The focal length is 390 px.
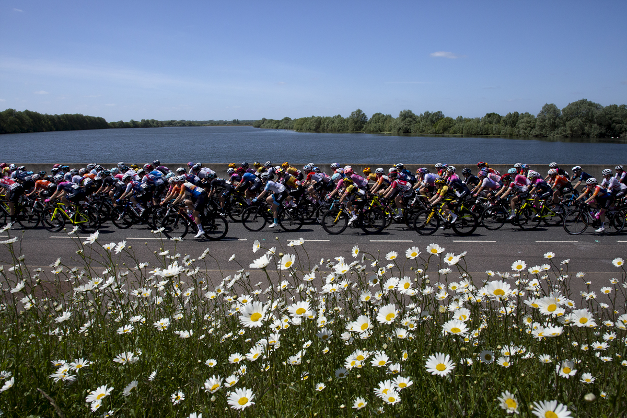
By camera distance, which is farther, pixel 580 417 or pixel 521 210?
pixel 521 210

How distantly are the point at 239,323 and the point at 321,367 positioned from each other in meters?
1.21

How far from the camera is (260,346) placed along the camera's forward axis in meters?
2.52

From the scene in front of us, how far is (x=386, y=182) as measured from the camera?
1363cm

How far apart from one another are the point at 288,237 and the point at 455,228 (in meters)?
5.01

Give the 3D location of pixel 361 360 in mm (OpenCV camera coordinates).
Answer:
(254, 794, 2037)

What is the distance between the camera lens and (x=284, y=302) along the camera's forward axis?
9.52 ft

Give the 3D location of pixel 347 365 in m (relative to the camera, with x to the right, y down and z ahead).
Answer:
(0.18, 0.84, 2.08)

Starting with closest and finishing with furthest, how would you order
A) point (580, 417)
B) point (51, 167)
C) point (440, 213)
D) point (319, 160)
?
point (580, 417) < point (440, 213) < point (51, 167) < point (319, 160)

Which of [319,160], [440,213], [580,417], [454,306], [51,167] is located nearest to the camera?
[580,417]

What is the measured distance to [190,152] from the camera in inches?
2633

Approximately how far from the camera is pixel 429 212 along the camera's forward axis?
11602mm

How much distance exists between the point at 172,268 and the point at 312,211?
11.2 metres

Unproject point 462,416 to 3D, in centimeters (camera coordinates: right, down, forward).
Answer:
(60, 83, 156)

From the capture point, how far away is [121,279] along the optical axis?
14.0 feet

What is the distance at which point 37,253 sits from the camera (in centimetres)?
996

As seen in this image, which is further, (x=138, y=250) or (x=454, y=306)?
(x=138, y=250)

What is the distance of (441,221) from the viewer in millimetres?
11609

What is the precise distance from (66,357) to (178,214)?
891 centimetres

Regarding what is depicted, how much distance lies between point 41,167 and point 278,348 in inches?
979

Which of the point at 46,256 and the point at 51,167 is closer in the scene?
the point at 46,256

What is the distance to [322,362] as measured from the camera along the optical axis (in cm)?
255

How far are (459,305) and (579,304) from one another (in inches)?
154
